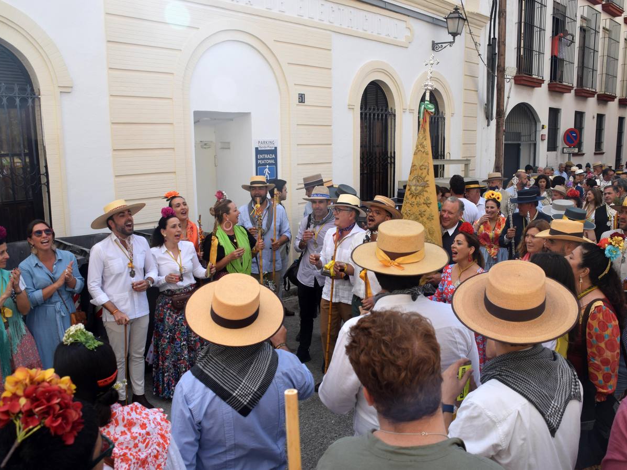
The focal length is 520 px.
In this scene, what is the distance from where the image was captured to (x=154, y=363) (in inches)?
200

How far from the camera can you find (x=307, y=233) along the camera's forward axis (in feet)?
19.5

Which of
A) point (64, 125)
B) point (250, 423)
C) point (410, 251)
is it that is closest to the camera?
point (250, 423)

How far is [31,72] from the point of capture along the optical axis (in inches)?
240

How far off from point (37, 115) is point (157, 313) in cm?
304

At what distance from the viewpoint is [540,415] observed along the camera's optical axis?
199 cm

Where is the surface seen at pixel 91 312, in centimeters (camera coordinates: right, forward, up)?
(-212, 500, -74)

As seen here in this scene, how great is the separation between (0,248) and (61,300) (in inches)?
27.7

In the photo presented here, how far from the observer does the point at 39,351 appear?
173 inches

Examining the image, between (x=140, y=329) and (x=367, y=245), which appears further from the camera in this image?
(x=140, y=329)

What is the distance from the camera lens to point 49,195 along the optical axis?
249 inches

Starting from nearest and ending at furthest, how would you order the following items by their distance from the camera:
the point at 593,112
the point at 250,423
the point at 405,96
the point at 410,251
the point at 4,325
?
the point at 250,423 → the point at 410,251 → the point at 4,325 → the point at 405,96 → the point at 593,112

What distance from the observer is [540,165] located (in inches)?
665

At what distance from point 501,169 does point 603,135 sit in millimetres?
10930

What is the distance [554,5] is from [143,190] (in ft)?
50.2

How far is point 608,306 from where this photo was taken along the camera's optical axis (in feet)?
9.56

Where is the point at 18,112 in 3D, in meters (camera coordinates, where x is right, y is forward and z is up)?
(-3.44, 6.12, 1.44)

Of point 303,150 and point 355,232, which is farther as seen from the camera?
point 303,150

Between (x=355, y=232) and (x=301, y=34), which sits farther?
(x=301, y=34)

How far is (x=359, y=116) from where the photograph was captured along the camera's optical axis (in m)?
10.2

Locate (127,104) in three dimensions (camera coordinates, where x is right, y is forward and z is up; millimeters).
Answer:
(-2424, 6823, 1702)

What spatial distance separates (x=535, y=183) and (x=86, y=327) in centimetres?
1001

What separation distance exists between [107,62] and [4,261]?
348cm
